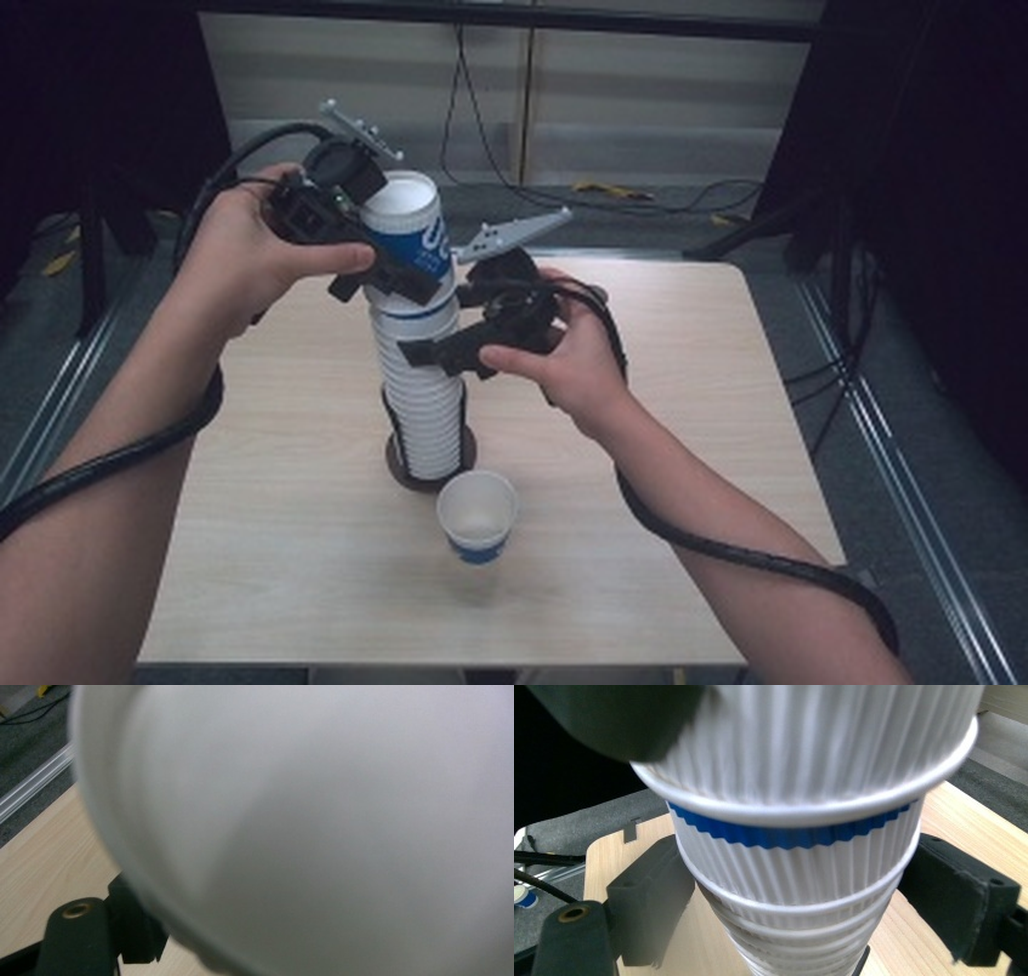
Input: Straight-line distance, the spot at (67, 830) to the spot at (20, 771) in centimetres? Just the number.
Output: 110.5
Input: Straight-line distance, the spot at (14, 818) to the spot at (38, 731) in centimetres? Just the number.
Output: 46.2
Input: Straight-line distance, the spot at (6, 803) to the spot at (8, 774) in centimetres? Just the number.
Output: 16.3
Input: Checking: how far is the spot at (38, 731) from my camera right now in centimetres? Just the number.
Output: 124.7
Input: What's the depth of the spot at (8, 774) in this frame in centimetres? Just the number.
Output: 115.4
